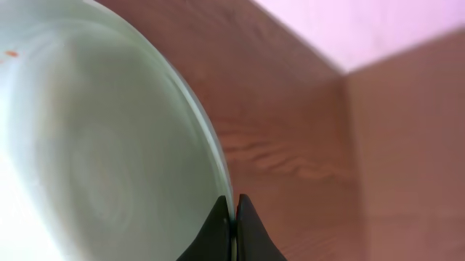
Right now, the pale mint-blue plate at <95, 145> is 9.8 centimeters from the gripper tips.
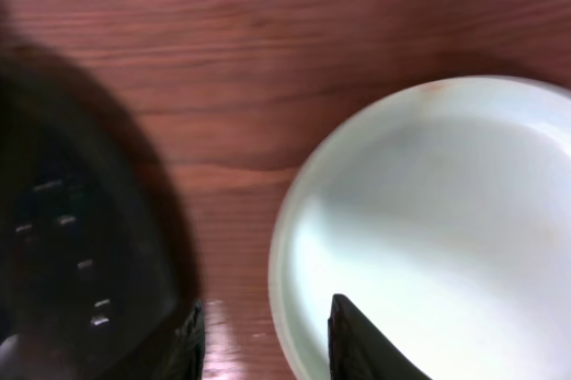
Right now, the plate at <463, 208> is 14.2 centimeters from the gripper tips.
